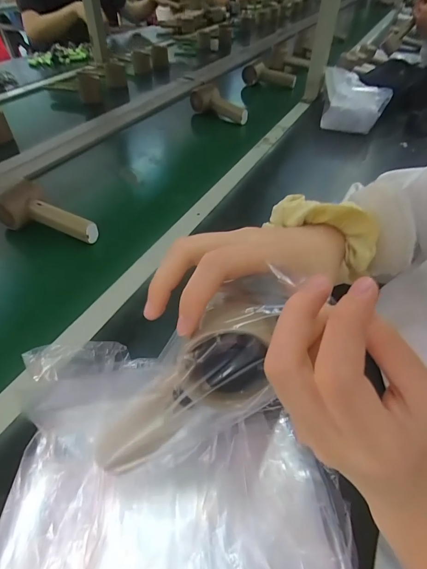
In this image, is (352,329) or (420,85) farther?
(420,85)

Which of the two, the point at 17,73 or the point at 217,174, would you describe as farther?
the point at 17,73

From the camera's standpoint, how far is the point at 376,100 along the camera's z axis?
69.4 cm

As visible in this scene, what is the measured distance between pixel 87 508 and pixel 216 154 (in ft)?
2.965

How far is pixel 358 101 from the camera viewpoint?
70.5 centimetres

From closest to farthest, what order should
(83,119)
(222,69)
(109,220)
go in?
(109,220)
(83,119)
(222,69)

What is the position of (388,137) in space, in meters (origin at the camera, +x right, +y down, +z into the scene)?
(0.407, -0.342, 0.743)

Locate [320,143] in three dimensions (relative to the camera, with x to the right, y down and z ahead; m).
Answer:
(0.238, -0.313, 0.710)

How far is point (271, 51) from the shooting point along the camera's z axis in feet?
4.504

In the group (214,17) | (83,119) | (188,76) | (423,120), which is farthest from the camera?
(214,17)

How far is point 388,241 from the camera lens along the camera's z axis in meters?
0.223

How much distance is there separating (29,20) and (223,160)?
43.19 inches

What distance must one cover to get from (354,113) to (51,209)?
671 millimetres

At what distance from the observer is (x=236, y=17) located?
1819 millimetres

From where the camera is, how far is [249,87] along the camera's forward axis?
101.3cm

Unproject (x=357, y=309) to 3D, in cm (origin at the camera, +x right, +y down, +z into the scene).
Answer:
(5.2, 0.9, 11.5)

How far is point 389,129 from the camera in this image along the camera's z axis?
750 mm

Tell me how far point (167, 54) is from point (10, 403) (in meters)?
1.544

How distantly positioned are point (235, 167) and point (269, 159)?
76 millimetres

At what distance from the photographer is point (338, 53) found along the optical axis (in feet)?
4.593

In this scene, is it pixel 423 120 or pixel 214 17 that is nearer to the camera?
pixel 423 120

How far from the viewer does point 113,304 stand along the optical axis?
1.212 ft
